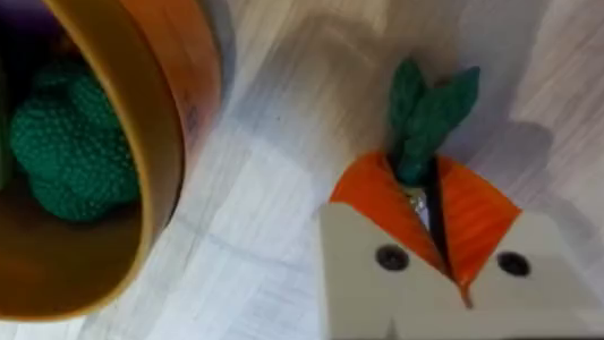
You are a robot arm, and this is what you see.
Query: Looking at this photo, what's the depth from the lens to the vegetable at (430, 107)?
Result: Approximately 18 cm.
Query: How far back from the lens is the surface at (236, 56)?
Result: Estimated at 19 cm.
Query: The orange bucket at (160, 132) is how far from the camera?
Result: 12 cm, roughly.
